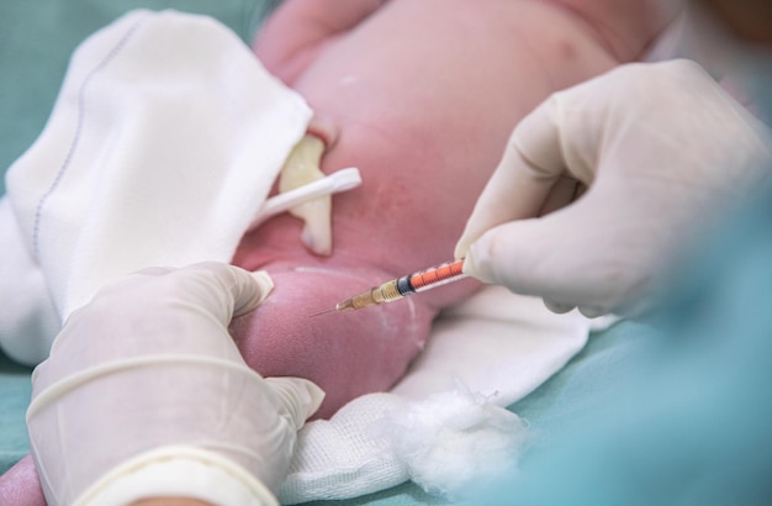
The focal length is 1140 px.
In reality, the cotton ball at x=454, y=439 is 52mm wide.
To grasp the syringe at x=403, y=286, the gripper must open about 7mm.
Measured from the camera, the syringe at x=403, y=286 is 428mm away.
The camera is separated from the cotton ball at x=454, y=439 by 429mm.
